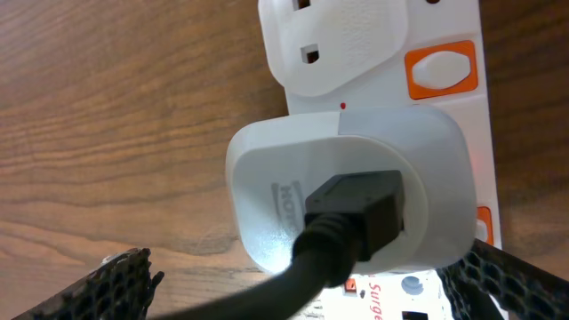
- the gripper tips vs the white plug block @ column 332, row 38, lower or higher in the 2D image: lower
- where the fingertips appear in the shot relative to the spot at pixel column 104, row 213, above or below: below
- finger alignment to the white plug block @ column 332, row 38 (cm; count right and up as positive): (+1.7, +6.8)
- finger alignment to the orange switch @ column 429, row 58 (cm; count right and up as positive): (+4.7, +6.2)
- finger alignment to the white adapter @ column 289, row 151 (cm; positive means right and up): (+0.2, +4.0)
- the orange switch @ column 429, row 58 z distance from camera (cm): 9.0
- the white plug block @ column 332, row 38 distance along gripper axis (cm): 3.4
